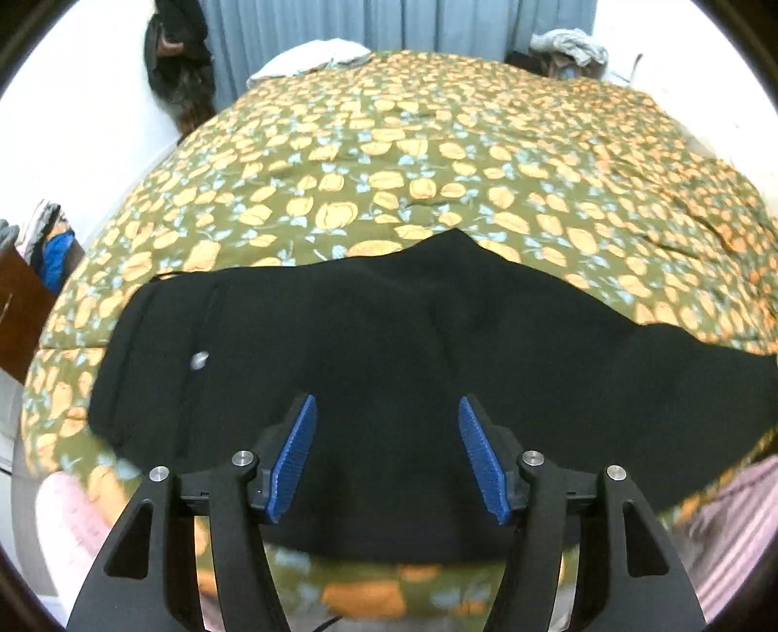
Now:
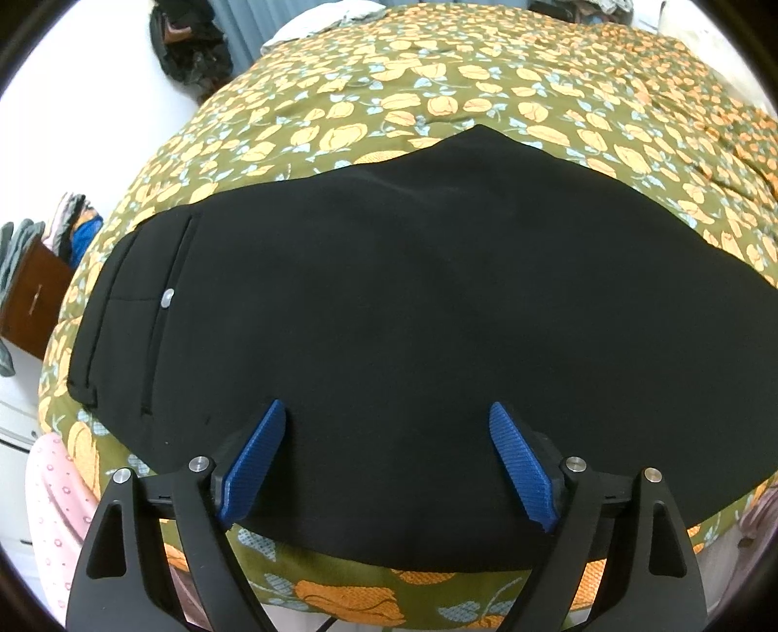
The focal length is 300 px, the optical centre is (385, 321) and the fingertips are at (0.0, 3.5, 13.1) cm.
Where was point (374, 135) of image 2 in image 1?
[364, 218]
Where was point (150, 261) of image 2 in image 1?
[175, 321]
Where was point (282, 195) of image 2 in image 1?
[296, 280]
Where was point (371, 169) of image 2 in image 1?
[367, 263]
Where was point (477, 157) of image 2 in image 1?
[451, 259]
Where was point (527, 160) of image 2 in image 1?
[491, 265]
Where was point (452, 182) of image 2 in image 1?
[431, 279]
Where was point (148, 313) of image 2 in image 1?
[177, 370]
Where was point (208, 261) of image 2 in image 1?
[236, 337]
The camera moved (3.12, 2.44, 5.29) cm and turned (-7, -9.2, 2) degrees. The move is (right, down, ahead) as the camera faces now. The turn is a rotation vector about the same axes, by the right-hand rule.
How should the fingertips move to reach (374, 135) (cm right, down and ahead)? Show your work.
Match in image 1: (364, 218)
Lens distortion: too large to triangulate
Estimated depth ≈ 23.7 cm
Right of the camera ≈ -1.0 cm
Down from the camera ≈ -17.0 cm
Offset = (right, down, depth) - fingertips = (-1.0, -17.0, 23.7) - (0.0, 3.5, 13.1) = (-1.0, -20.5, 10.6) cm
Is that point where the fingertips would close? no
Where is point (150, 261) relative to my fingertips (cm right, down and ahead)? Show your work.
Match in image 1: (175, 321)
Lens distortion: too large to triangulate
Estimated depth ≈ 15.4 cm
Right of the camera ≈ -15.8 cm
Down from the camera ≈ -4.0 cm
Offset = (right, down, depth) - fingertips = (-15.8, -4.0, 15.4) - (0.0, 3.5, 13.1) = (-15.8, -7.5, 2.3) cm
Is that point where the fingertips would close? no
